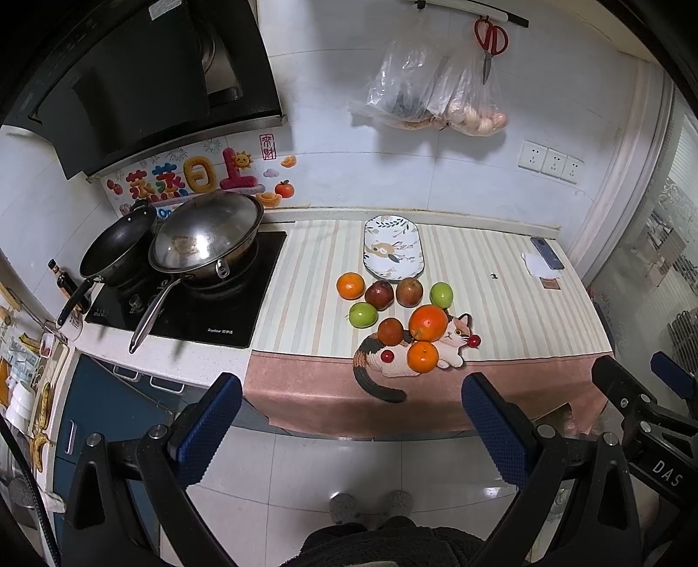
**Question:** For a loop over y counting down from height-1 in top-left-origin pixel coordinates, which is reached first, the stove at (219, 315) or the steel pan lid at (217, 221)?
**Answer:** the stove

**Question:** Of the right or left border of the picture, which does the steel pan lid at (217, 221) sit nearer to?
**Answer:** left

